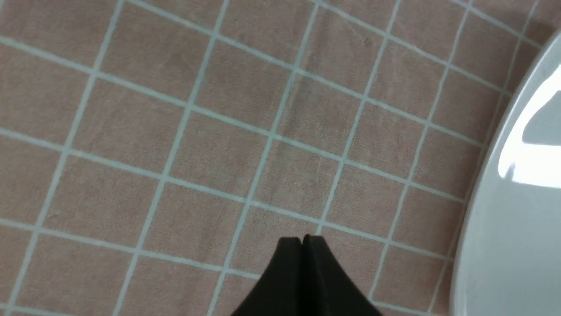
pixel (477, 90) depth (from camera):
0.26m.
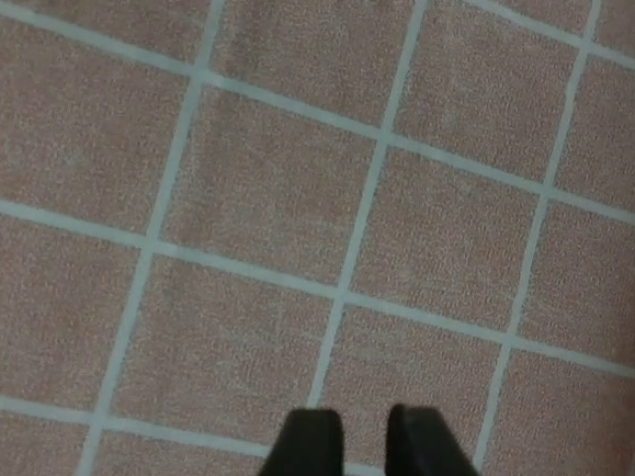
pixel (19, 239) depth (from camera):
0.21m.
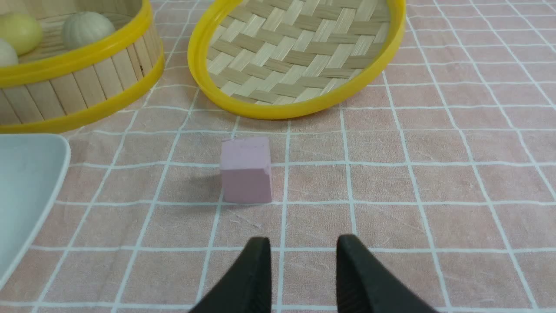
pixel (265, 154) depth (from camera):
0.28m.
